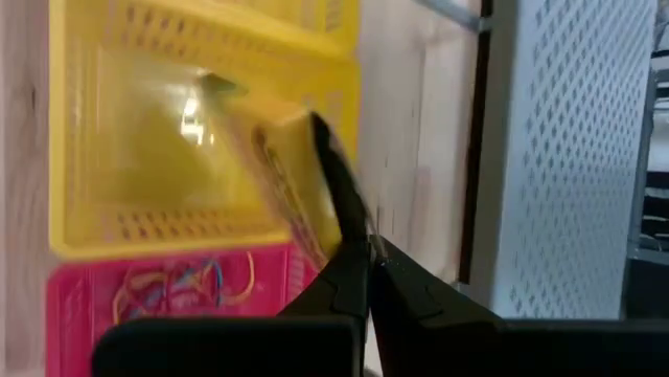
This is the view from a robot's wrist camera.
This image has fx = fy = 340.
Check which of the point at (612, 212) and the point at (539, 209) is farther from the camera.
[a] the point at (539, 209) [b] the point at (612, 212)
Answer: [b] the point at (612, 212)
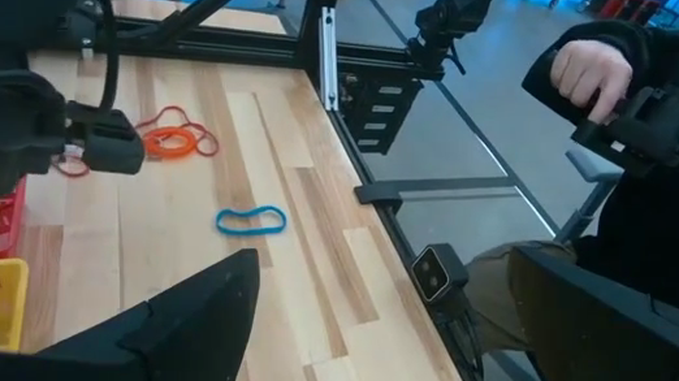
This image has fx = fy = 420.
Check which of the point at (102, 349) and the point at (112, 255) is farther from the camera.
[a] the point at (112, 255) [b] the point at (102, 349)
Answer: [a] the point at (112, 255)
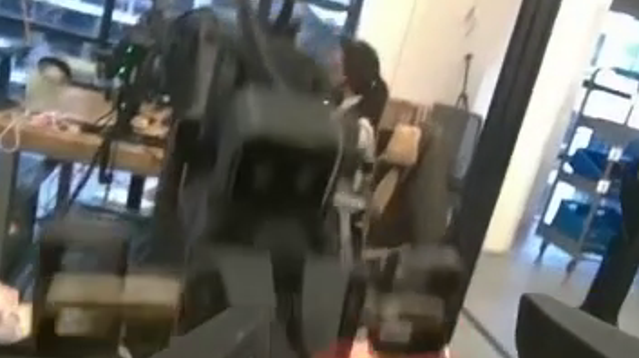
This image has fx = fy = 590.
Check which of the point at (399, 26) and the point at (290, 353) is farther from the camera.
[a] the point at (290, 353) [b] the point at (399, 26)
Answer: [b] the point at (399, 26)
